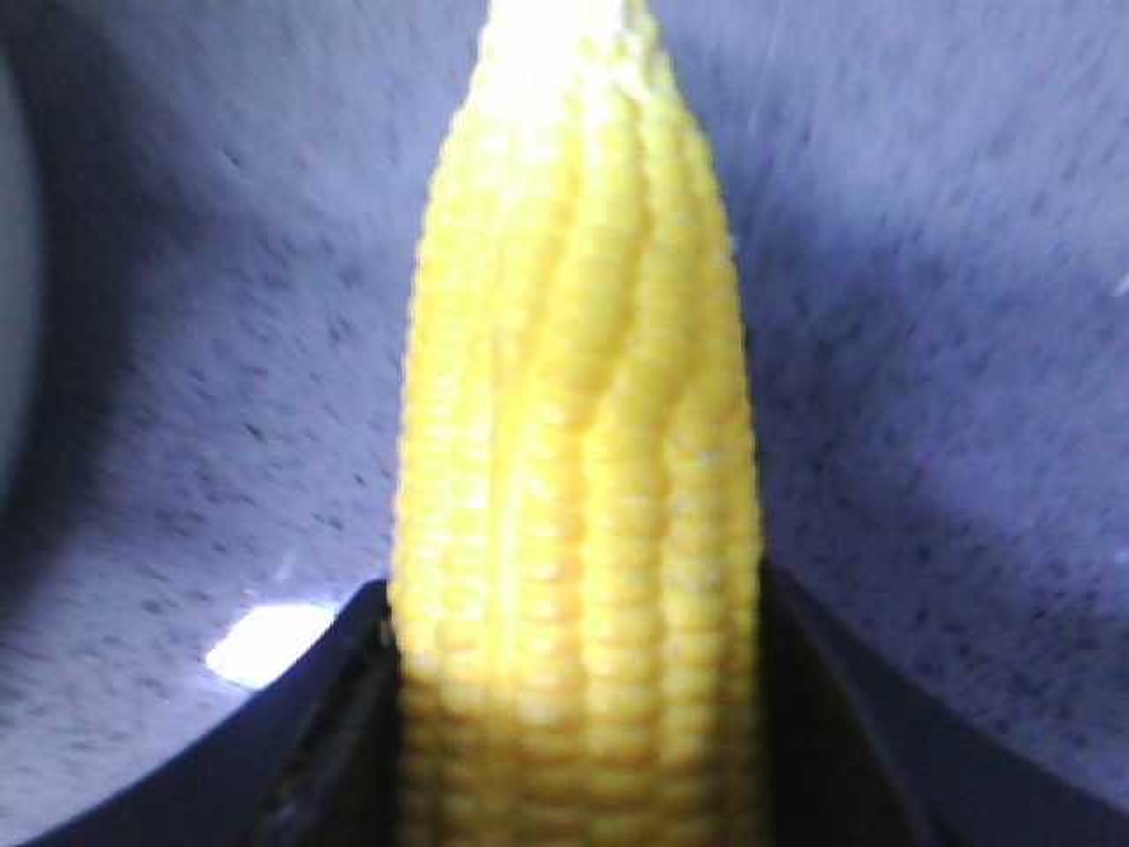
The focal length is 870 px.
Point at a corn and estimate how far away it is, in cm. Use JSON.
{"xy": [577, 519], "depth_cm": 8.5}
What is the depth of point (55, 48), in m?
0.21
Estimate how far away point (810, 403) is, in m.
0.18
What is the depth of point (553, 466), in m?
0.09
